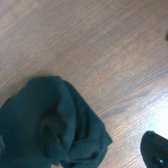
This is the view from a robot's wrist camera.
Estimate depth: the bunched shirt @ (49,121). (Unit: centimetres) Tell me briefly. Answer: The bunched shirt @ (49,121) is at a depth of 22.4 cm.
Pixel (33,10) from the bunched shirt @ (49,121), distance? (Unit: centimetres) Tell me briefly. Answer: The vector from pixel (33,10) to the bunched shirt @ (49,121) has a length of 24.0 cm.
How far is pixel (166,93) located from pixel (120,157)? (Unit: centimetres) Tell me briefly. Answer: Measured in 3D, the distance from pixel (166,93) to pixel (120,157) is 13.6 cm.
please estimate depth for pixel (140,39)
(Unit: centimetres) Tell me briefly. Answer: Seen from the camera, pixel (140,39) lies at a depth of 28.9 cm.
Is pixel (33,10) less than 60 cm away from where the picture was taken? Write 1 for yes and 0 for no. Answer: 1
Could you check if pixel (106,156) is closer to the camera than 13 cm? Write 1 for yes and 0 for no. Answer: 0
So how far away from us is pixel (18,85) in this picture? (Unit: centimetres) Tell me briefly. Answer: From the lens, pixel (18,85) is about 29.5 cm away.
